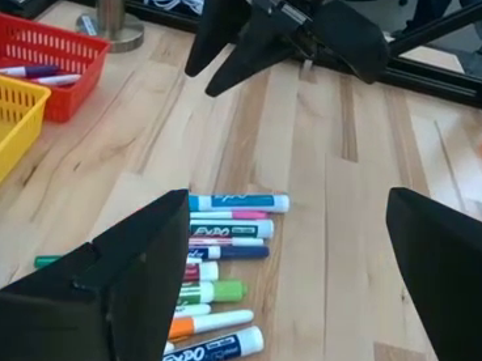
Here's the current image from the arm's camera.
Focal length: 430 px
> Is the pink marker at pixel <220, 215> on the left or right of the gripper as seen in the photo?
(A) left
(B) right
(A)
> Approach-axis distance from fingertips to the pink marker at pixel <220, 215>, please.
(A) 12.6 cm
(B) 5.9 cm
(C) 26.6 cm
(C)
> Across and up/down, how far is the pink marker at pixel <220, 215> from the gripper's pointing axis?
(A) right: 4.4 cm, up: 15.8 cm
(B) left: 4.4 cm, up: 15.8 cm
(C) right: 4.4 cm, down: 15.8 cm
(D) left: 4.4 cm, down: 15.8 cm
(D)
